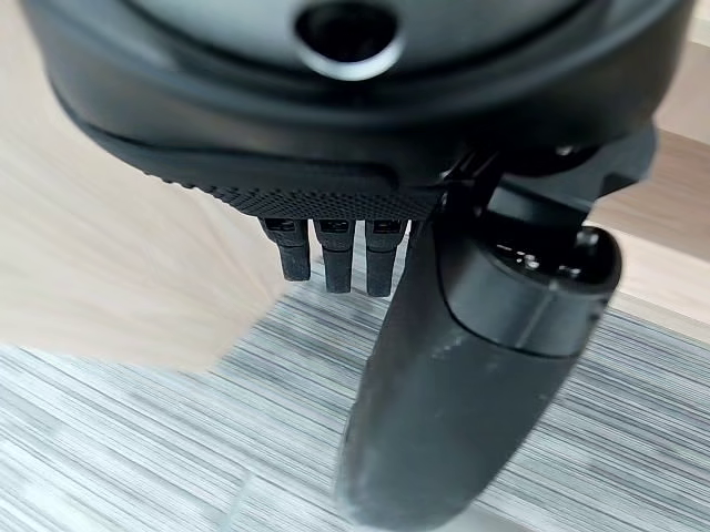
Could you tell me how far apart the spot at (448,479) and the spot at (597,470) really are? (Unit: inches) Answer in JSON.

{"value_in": 23.0}

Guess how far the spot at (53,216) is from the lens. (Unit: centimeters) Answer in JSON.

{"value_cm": 22.6}

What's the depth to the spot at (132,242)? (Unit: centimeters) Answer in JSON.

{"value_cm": 29.0}

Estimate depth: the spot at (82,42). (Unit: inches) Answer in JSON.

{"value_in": 1.6}

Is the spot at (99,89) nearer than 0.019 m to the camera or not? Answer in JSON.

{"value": false}

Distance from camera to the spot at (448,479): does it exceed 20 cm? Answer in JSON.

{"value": false}

